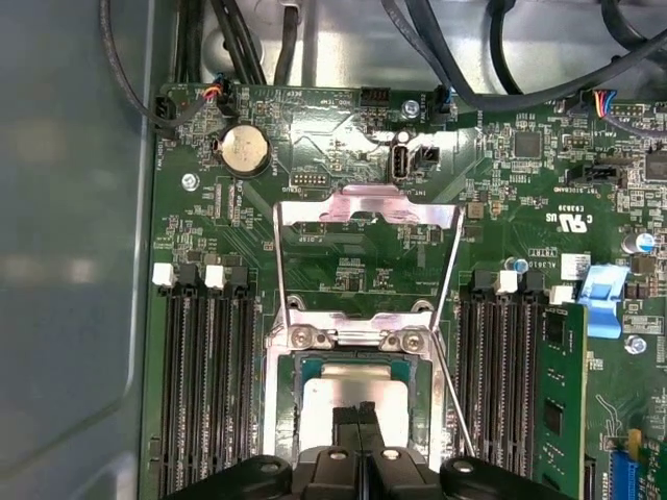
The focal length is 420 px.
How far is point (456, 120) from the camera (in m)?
0.180
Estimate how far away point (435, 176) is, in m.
0.179
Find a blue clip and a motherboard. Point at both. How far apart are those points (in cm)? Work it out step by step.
Blue clip: at (600, 292), depth ≈ 17.3 cm
Motherboard: at (337, 224), depth ≈ 17.6 cm
Gap across the image ≈ 11.5 cm
Depth gap = 17.6 − 17.3 = 0.3 cm
Distance = √(gap across the image² + depth gap²) = √(11.5² + 0.3²) = 11.5 cm
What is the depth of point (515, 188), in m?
0.179
